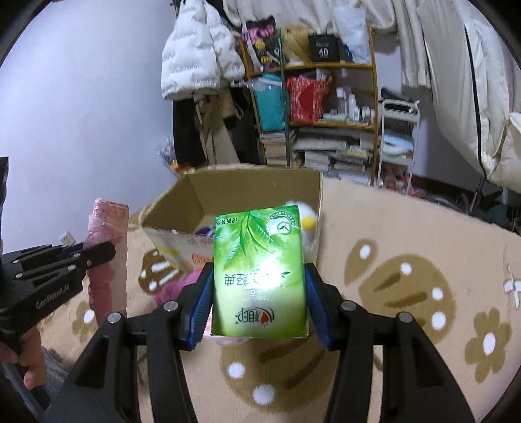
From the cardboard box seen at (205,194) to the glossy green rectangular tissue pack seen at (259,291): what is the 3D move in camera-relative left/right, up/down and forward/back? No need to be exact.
0.10 m to the right, 0.08 m down, 0.28 m back.
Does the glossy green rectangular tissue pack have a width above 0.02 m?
Yes.
